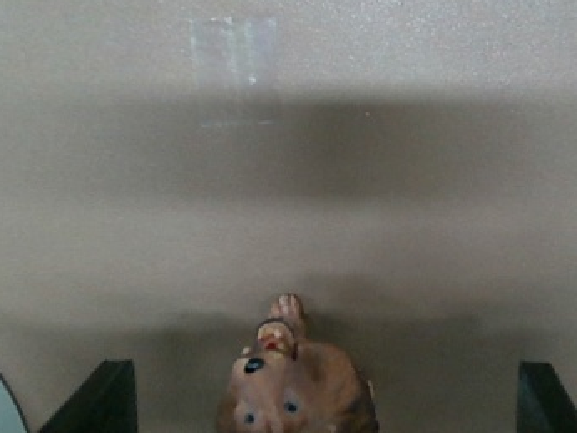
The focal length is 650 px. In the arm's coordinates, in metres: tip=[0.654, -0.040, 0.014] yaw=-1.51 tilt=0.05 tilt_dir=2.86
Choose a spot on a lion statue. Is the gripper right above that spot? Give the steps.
Lion statue: at (293, 425)
Spot straight below the gripper: (329, 377)
Error right in the picture ≈ -0.003 m
Error up in the picture ≈ 0.011 m (measured in the arm's xy plane; from this camera angle, the point appears below the landing spot)
Picture right, in the arm's axes = (cos(yaw), sin(yaw)) = (cos(-1.51), sin(-1.51)) = (0.061, -0.998)
Picture up, in the arm's axes = (-sin(yaw), cos(yaw)) = (0.998, 0.061)
Move = error right × picture right + error up × picture up = -0.003 × (0.061, -0.998) + 0.011 × (0.998, 0.061) = (0.011, 0.004) m
New position = tip + move = (0.654, -0.040) + (0.011, 0.004) = (0.665, -0.036) m
Length of the move = √(0.011² + 0.004²) = 0.012 m
Lined up (within 0.02 m)? 0.012 < 0.02, so yes
